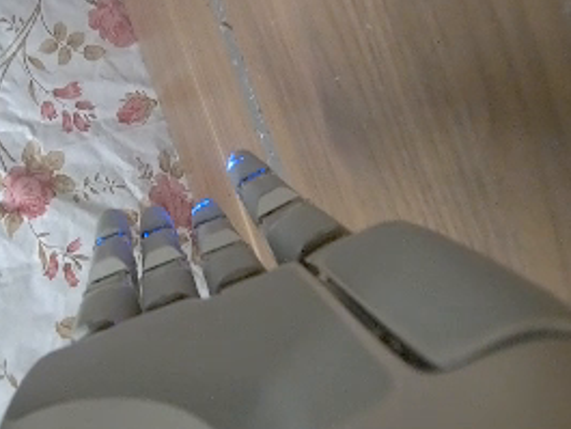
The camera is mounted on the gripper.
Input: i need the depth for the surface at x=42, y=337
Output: 17.3 inches
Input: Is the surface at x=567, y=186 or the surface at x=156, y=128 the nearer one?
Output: the surface at x=567, y=186
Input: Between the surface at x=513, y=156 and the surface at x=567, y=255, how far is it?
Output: 1.1 inches
